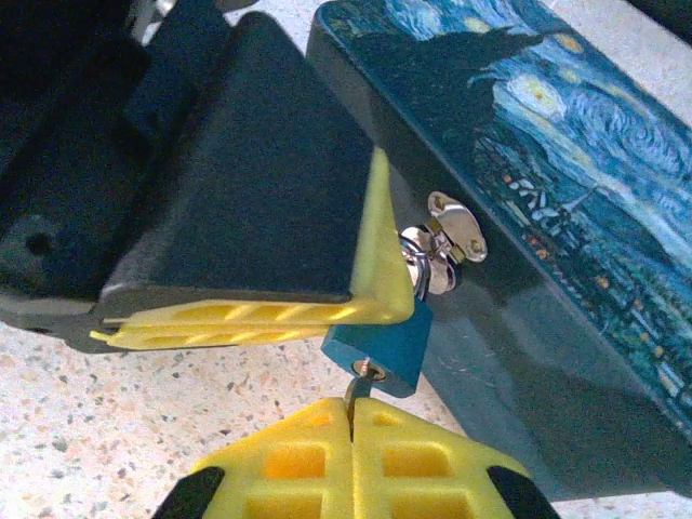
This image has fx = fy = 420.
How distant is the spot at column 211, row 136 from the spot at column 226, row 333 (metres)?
0.043
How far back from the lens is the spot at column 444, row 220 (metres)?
0.122
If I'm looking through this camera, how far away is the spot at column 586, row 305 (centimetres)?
10.5
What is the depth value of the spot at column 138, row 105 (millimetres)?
62
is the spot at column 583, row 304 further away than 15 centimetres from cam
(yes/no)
No.
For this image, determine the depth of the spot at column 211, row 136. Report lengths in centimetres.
6.3
